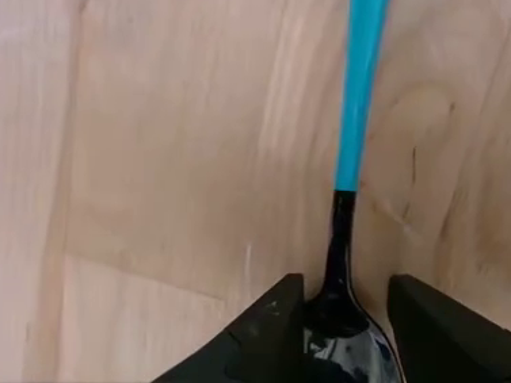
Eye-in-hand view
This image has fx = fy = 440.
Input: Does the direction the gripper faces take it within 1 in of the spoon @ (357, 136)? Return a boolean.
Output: false
